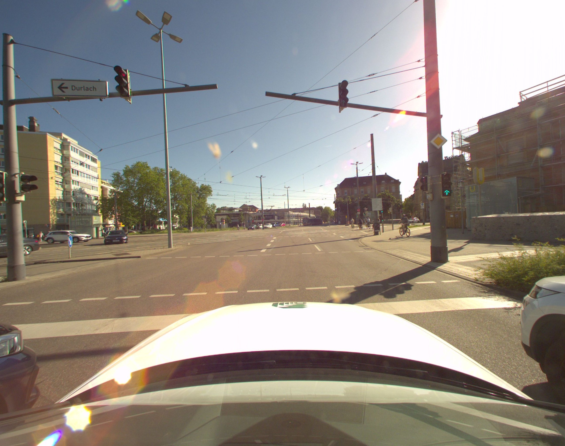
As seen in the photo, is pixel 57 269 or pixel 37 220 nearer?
pixel 57 269

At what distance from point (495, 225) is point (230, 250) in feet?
50.1

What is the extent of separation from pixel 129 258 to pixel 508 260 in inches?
540

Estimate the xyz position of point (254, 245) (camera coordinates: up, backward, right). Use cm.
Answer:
(-171, -1520, -229)

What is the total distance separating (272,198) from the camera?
33759 millimetres

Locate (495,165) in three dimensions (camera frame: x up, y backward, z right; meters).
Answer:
(6.45, -24.38, 24.05)

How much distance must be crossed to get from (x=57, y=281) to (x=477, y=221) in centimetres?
1932

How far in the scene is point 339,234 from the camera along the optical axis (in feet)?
80.3

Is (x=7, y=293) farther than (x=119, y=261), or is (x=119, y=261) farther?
(x=119, y=261)

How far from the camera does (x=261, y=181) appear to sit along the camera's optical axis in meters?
55.3

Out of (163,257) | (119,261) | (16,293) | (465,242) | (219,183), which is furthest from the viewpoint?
(219,183)

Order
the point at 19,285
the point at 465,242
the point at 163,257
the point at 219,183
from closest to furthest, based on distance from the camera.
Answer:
1. the point at 19,285
2. the point at 163,257
3. the point at 465,242
4. the point at 219,183

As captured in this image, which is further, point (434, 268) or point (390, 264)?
point (390, 264)

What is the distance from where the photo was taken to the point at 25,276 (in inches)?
251

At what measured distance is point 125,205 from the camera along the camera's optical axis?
5836 cm

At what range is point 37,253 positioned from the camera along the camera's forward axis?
14.6 metres

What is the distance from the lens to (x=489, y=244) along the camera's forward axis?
10.3m

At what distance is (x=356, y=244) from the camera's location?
14.5m

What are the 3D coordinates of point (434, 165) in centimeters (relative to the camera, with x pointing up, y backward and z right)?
(203, -769, 539)

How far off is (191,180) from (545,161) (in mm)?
84758

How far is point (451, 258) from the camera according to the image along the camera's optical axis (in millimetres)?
8078

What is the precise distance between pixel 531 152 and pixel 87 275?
3635cm

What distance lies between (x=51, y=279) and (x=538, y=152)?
36.9 m
